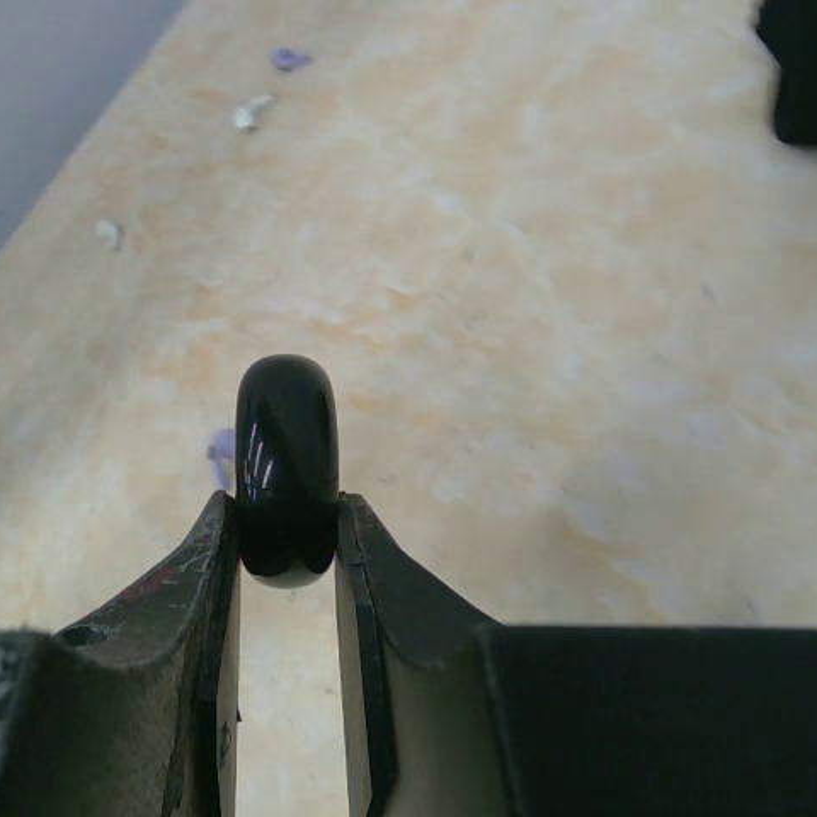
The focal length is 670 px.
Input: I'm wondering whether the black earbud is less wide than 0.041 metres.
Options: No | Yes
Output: Yes
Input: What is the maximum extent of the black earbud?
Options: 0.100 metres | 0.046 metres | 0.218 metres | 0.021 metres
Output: 0.046 metres
